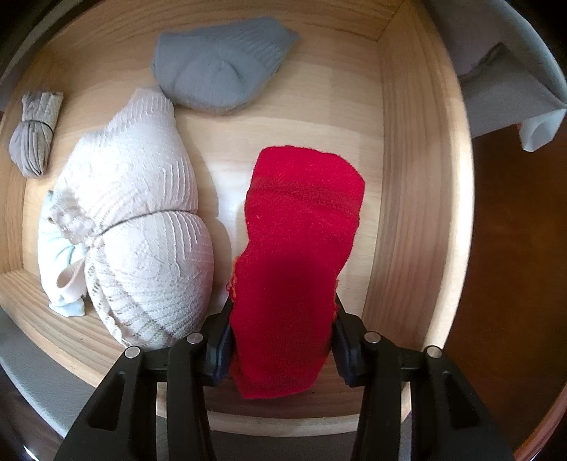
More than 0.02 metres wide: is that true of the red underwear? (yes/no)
Yes.
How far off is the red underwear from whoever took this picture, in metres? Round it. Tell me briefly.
0.08 metres from the camera.
